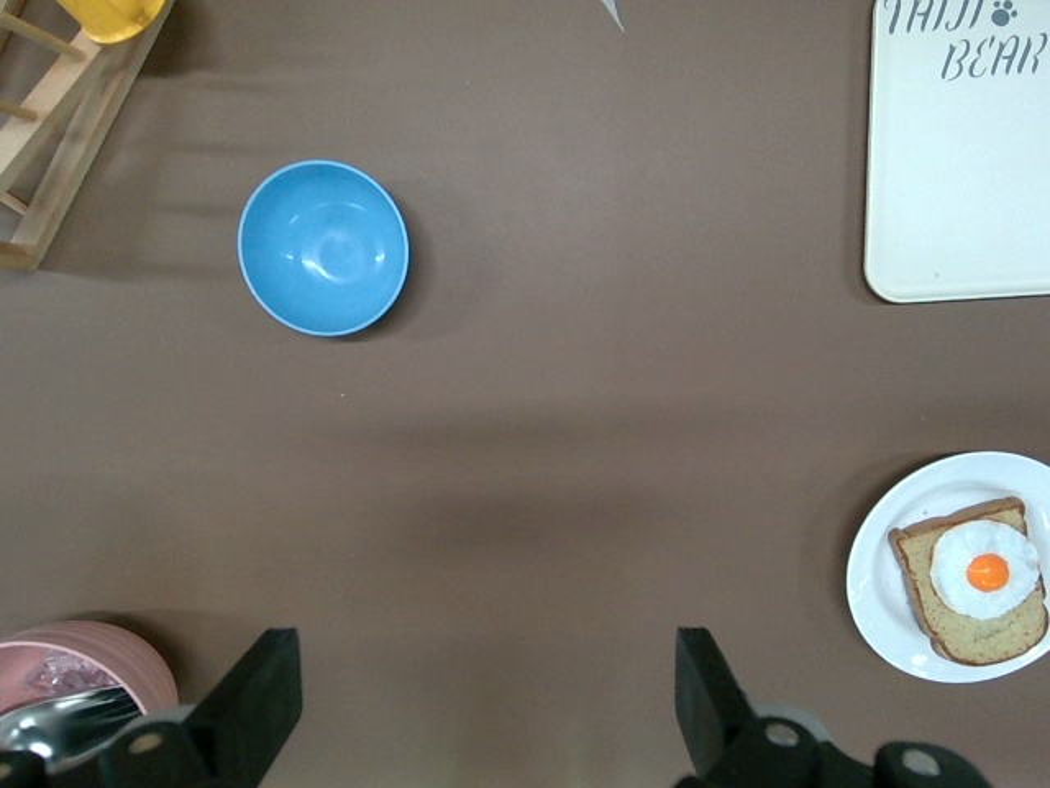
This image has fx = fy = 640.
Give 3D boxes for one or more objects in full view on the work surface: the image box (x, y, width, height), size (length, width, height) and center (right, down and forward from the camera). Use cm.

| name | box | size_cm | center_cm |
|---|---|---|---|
| blue bowl | [238, 159, 171, 178] | [13.8, 13.6, 3.1] | [-16.7, -12.1, 54.0] |

